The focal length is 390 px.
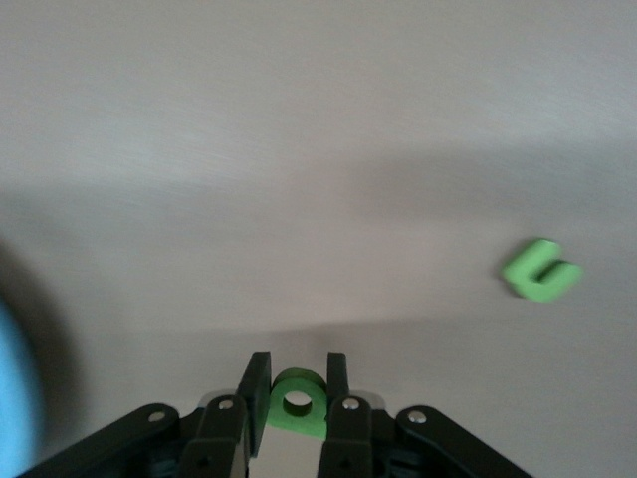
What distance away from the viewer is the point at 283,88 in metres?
0.168

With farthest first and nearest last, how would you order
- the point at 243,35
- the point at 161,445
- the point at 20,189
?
the point at 20,189
the point at 243,35
the point at 161,445

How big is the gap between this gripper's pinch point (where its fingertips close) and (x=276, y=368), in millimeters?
31

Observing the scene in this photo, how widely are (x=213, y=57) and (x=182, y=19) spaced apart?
20mm

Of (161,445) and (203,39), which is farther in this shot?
(203,39)

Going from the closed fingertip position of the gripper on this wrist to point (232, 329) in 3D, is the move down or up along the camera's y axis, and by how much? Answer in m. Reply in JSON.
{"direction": "up", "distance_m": 0.020}

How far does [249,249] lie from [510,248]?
11.9cm

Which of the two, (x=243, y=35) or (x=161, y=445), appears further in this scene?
(x=243, y=35)

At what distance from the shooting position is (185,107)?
0.565 ft

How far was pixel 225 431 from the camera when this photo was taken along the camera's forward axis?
0.101 m

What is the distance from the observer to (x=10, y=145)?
18.2 centimetres

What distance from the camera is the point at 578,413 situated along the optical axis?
7.28 inches

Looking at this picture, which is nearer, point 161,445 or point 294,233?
point 161,445

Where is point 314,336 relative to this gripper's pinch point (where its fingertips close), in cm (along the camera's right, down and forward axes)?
(0.7, -1.7, 2.4)

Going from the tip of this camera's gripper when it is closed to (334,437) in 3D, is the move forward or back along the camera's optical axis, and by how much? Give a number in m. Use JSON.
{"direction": "back", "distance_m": 0.067}

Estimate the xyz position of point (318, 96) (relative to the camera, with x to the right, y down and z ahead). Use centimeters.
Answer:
(-0.2, -6.4, 16.7)

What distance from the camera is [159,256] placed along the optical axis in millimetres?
186

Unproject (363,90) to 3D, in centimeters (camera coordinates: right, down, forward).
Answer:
(1.8, -6.6, 16.5)

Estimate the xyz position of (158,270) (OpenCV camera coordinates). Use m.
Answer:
(-0.079, 0.013, 0.188)

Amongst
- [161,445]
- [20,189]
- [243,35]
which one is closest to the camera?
[161,445]

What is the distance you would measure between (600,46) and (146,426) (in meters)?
0.214

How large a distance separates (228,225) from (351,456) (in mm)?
121

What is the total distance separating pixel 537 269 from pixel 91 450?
0.579ft

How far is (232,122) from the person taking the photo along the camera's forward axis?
172 millimetres

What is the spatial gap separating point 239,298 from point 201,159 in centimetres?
6.7

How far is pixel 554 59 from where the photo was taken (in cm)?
15.8

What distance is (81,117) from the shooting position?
0.580 feet
